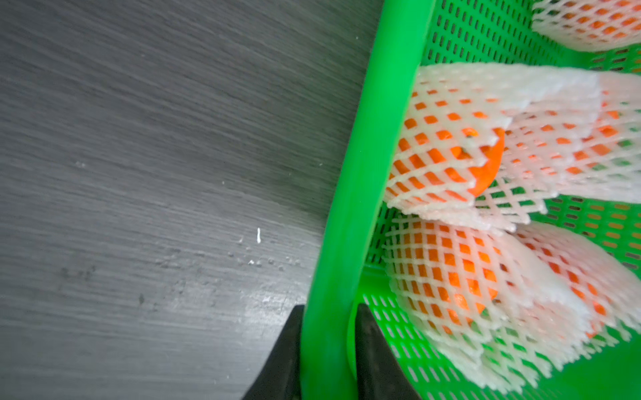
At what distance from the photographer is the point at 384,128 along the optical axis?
0.064 m

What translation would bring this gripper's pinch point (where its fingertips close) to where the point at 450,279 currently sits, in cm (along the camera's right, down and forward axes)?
(6.6, -0.7, 2.5)

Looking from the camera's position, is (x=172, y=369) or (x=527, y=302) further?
(x=172, y=369)

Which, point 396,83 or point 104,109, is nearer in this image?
point 396,83

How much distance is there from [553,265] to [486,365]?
7.4 cm

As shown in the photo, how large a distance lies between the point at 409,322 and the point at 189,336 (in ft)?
0.479

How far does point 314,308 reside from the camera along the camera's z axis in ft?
0.219

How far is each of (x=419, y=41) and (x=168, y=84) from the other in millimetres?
132

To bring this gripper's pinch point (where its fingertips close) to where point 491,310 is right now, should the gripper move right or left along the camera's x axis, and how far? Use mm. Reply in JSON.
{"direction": "right", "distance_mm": 82}

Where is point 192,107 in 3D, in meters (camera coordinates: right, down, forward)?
(-0.078, -0.046, 0.131)

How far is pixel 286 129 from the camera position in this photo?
14.7cm

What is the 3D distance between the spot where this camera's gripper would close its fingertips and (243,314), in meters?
0.087

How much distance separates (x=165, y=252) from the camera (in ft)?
0.446

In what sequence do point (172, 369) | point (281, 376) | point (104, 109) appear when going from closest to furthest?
point (281, 376) < point (104, 109) < point (172, 369)

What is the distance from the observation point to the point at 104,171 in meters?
0.123

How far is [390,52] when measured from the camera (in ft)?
0.207

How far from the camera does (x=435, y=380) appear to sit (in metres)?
0.129

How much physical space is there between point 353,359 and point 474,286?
0.082 meters

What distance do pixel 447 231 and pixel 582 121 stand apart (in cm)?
7.7

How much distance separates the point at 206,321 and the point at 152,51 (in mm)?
155

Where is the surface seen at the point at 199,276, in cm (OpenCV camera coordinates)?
(-8.1, 5.1, 14.3)

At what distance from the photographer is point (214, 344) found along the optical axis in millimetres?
151

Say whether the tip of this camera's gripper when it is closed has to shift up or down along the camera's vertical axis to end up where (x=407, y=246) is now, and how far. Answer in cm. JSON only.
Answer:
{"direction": "up", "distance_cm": 1.8}

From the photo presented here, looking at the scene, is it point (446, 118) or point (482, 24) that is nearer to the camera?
point (446, 118)

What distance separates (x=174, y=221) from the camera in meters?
0.135

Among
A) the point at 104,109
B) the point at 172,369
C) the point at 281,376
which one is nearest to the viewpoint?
the point at 281,376

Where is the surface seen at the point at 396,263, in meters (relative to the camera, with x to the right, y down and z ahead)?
(0.047, 0.044, 0.148)
